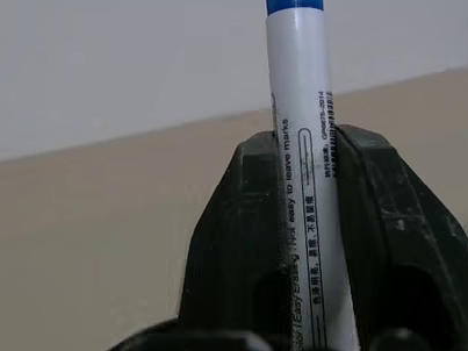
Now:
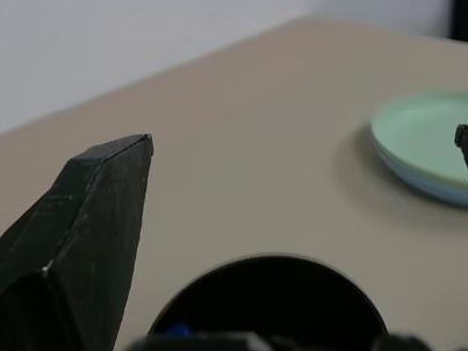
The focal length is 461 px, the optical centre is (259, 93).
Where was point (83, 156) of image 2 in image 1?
on the gripper
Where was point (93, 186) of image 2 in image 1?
on the gripper
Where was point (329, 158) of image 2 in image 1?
hidden
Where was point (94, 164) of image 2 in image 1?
on the gripper
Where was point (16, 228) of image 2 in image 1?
on the gripper
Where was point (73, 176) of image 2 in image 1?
on the gripper
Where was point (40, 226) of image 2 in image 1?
on the gripper
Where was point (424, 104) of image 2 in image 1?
out of view
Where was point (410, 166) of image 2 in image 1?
out of view
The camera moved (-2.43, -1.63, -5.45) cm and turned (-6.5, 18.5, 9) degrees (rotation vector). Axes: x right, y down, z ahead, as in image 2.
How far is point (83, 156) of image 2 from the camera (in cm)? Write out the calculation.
Same point in image 1: it moves with the camera, so can't triangulate
Depth by eye ≈ 8.2 cm
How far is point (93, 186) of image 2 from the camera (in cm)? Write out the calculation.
Same point in image 1: it moves with the camera, so can't triangulate
Depth by eye ≈ 7.2 cm
